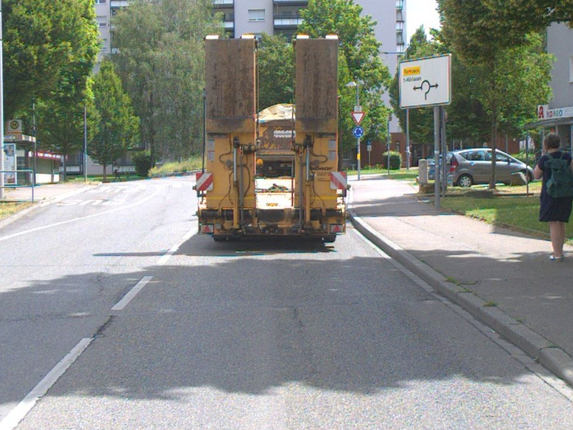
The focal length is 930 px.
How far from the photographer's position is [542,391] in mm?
6373

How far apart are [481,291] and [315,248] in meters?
6.16

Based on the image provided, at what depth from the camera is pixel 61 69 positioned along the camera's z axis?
148 ft

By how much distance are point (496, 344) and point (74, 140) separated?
185 ft

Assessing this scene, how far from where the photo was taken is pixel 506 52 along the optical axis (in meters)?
33.1

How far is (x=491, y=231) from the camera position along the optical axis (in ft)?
58.4

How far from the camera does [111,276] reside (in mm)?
12571

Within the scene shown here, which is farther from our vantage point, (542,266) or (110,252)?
(110,252)

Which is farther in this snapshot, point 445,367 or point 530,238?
point 530,238

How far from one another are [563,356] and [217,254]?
871 cm

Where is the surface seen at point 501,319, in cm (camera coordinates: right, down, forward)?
(200, 92, 877)

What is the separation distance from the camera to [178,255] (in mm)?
15135

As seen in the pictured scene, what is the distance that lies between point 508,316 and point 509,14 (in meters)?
19.0

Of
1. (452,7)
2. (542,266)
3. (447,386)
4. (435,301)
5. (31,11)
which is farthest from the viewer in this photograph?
(31,11)

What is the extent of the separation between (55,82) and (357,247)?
106 ft

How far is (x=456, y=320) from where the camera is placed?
916 cm

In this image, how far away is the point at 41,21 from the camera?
1730 inches

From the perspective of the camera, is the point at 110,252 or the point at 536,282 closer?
the point at 536,282

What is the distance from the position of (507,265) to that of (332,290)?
2758 millimetres

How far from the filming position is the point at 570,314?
877 cm

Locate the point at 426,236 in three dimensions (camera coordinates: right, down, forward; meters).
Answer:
(2.55, 0.37, 17.14)

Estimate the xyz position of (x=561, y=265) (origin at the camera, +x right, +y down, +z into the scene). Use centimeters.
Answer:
(363, 63, 1240)

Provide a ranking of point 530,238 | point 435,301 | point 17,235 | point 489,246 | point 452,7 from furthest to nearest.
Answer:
point 452,7, point 17,235, point 530,238, point 489,246, point 435,301
